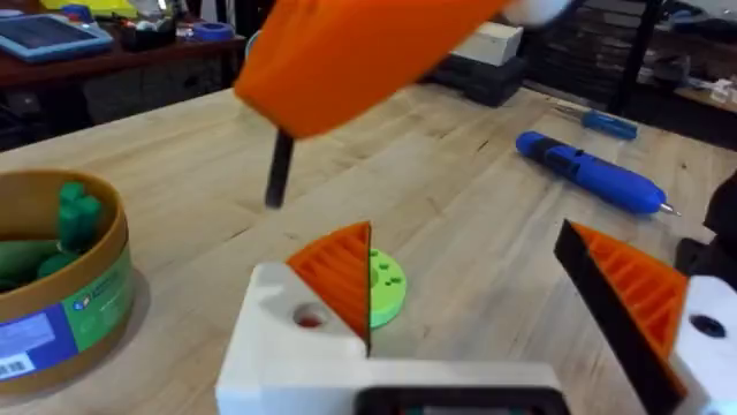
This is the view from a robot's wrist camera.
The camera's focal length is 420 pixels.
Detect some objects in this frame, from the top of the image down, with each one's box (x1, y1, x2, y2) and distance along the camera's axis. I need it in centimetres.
- blue tablet: [0, 14, 113, 62], 115.4 cm
- blue tape roll: [192, 22, 234, 42], 147.4 cm
- white box: [451, 22, 523, 67], 80.0 cm
- black case: [119, 22, 176, 52], 126.6 cm
- black box: [421, 55, 526, 107], 78.9 cm
- blue screwdriver: [556, 106, 638, 141], 76.5 cm
- blue electric screwdriver: [516, 131, 681, 216], 51.3 cm
- brown round container: [0, 169, 132, 395], 32.0 cm
- green plastic object: [58, 182, 102, 252], 28.5 cm
- lime green plastic disc: [370, 249, 407, 329], 36.9 cm
- green plastic object: [36, 252, 79, 279], 29.1 cm

